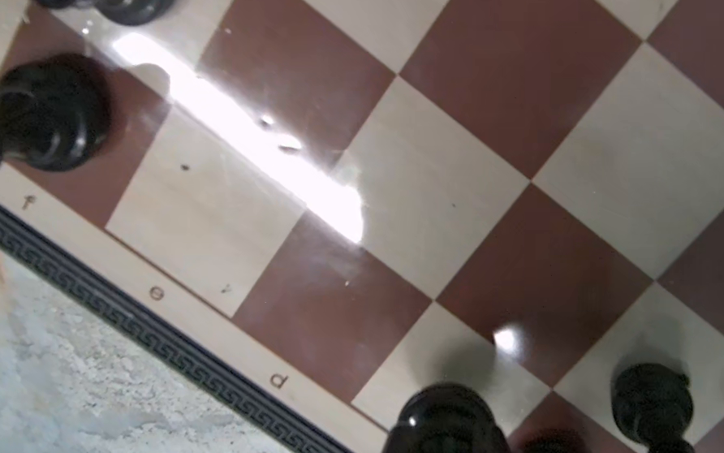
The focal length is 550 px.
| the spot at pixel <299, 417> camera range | 13 centimeters |
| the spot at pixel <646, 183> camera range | 9 centimeters |
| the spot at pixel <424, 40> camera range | 9 centimeters |
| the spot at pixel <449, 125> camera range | 10 centimeters |
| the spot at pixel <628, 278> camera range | 10 centimeters |
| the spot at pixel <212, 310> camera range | 13 centimeters |
